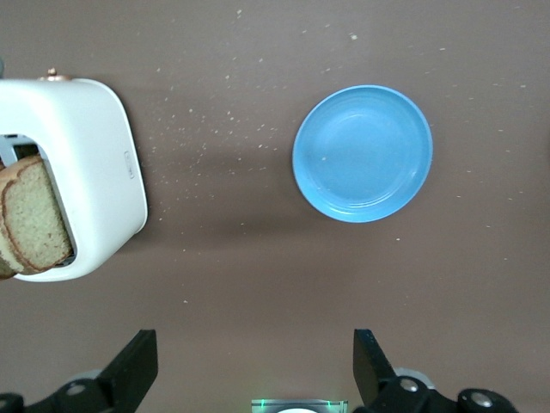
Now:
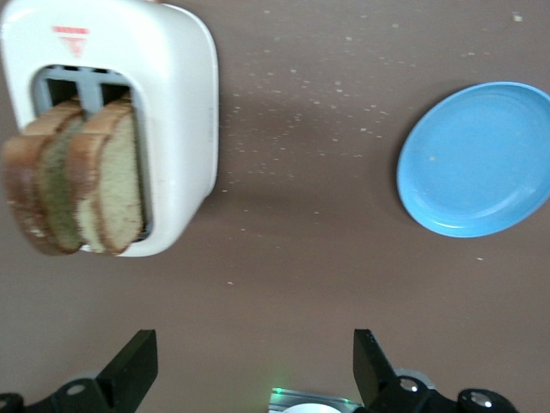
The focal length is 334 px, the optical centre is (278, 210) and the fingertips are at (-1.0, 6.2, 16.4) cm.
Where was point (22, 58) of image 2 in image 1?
out of view
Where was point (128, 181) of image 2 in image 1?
[44, 214]
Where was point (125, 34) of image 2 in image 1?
[21, 106]
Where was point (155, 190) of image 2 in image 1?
[71, 219]
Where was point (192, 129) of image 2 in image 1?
[100, 169]
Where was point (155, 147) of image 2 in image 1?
[63, 185]
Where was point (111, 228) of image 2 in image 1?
[27, 250]
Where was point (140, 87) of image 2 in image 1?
[41, 142]
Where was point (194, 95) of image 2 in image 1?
[100, 143]
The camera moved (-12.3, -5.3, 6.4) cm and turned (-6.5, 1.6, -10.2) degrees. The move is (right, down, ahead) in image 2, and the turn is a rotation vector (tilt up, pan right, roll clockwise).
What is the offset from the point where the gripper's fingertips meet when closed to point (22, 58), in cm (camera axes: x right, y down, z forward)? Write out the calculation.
In image 1: out of view, so can't triangulate
Estimated depth ≈ 24.0 cm
Right of the camera = (x − centre x) × depth / focal length = (22 − 278) × 24.0 / 334 = -18.4 cm
Down from the camera = (y − centre y) × depth / focal length = (58 − 210) × 24.0 / 334 = -10.9 cm
From the fingertips = (right, down, depth) − fingertips = (-18.4, -10.9, 24.0) − (-1.0, 6.2, 16.4) = (-17.4, -17.1, 7.6) cm
Would the fingertips close on that exact spot? no
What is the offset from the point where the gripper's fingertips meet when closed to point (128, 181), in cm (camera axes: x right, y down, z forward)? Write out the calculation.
In image 1: (44, 214)
Lens distortion: small
Without the rotation = (44, 214) rotated by (6.5, -1.6, 10.2) degrees = (33, 132)
Disparity in x = 33 − 128 = -95 px
Pixels from centre = 33 − 278 = -245 px
Depth = (focal length × move right − pixels from centre × move ahead) / disparity = (334 × (-12.3) − (-245) × 6.4) / (-95) = (-4108.2 − (-1568)) / (-95) = -2540.2 / (-95) = 26.7 cm
Right of the camera = (x − centre x) × depth / focal length = (128 − 278) × 26.7 / 334 = -12.0 cm
Down from the camera = (y − centre y) × depth / focal length = (181 − 210) × 26.7 / 334 = -2.3 cm
From the fingertips = (right, down, depth) − fingertips = (-12.0, -2.3, 26.7) − (-1.0, 6.2, 16.4) = (-11.0, -8.5, 10.3) cm
Would the fingertips close on that exact spot? no
